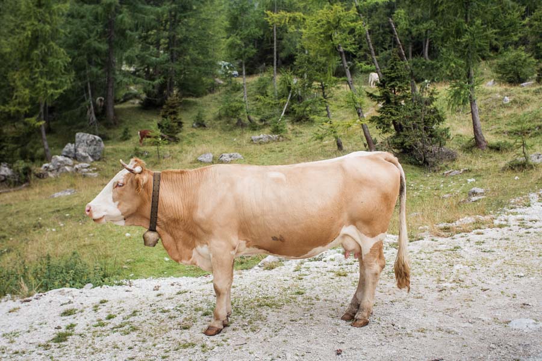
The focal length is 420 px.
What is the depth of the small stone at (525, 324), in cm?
501.2
